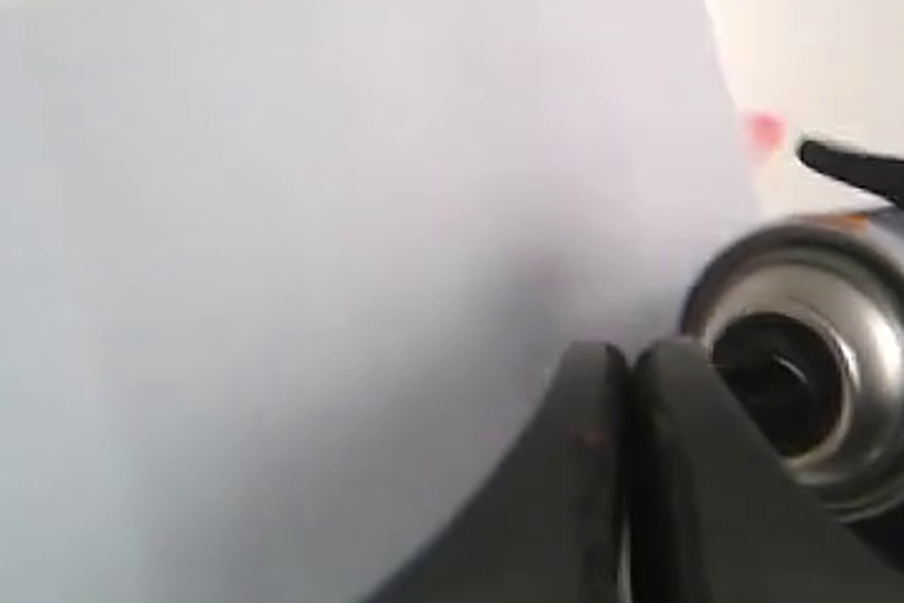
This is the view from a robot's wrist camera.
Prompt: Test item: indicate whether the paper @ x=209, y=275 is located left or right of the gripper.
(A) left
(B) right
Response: A

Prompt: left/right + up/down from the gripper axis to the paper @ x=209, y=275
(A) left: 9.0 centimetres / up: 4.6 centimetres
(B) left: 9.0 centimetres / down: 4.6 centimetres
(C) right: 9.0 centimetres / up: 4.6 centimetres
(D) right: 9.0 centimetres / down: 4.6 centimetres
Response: B

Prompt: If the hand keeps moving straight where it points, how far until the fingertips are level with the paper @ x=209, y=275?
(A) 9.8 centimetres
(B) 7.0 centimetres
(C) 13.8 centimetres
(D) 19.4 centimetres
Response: C

